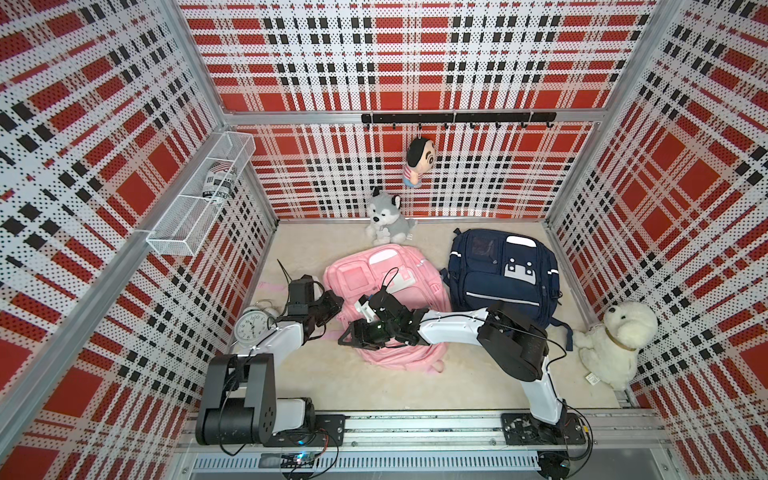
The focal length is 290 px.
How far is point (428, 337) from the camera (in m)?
0.66
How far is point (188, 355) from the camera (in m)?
0.78
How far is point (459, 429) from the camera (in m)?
0.76
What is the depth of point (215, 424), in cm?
41.9
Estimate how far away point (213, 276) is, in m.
0.89
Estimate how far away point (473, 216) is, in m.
1.29
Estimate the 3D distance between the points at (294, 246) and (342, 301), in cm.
37.8
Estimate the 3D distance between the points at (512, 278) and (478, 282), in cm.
12.5
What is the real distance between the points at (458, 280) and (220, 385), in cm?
74.0
